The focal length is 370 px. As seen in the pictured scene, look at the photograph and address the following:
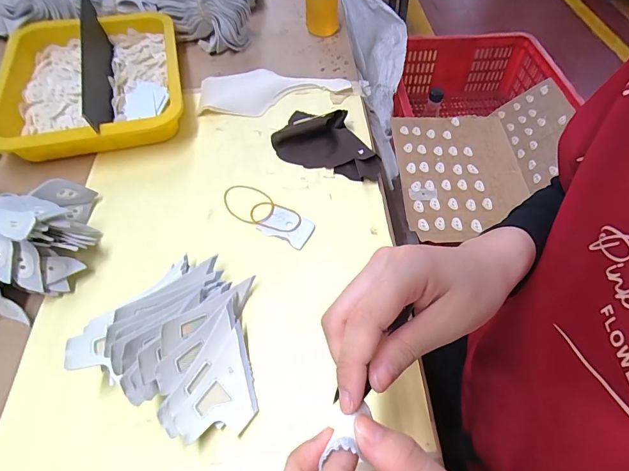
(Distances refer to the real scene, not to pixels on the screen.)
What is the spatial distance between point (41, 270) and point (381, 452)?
0.32 m

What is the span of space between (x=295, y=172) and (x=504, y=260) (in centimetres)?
25.9

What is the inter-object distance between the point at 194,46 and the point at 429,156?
0.44 m

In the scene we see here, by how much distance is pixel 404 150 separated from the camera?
28.71 inches

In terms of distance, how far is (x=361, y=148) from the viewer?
1.387ft

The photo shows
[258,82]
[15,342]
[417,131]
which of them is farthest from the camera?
[417,131]

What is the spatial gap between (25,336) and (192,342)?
0.488ft

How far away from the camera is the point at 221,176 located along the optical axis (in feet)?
1.40

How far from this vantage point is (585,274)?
23.3cm

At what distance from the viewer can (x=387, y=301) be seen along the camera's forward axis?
0.18 meters

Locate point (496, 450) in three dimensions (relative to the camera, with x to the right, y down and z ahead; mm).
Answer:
(145, 171, 279)

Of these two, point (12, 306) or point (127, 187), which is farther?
point (127, 187)

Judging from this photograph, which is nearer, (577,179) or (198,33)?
(577,179)

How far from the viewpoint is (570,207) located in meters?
0.25

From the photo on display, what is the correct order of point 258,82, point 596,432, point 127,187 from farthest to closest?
point 258,82, point 127,187, point 596,432

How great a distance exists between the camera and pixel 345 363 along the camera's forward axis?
0.17 meters

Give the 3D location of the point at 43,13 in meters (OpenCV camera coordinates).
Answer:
(-0.366, -0.305, 0.557)

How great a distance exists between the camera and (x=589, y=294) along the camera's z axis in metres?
0.23

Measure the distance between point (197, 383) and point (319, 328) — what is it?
10.7 centimetres

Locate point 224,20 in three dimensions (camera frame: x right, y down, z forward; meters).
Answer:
(-0.121, -0.301, 0.536)

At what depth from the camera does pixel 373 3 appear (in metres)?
0.77

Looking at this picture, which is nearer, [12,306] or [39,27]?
[12,306]

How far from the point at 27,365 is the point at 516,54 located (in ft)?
3.95
